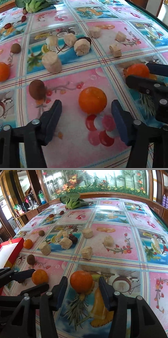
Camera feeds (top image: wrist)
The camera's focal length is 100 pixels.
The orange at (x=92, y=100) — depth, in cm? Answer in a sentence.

The estimated depth of the orange at (x=92, y=100) from the camera is 10.4 centimetres.

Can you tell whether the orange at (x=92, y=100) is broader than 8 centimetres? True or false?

false

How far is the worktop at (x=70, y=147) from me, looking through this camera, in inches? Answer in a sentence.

The camera is separated from the worktop at (x=70, y=147) by 3.8 inches.

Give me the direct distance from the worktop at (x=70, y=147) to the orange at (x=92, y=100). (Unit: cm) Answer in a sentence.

The vector from the worktop at (x=70, y=147) to the orange at (x=92, y=100) has a length of 6.1 centimetres.

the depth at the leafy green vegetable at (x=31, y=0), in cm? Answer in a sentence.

The leafy green vegetable at (x=31, y=0) appears at a camera distance of 27.1 centimetres.

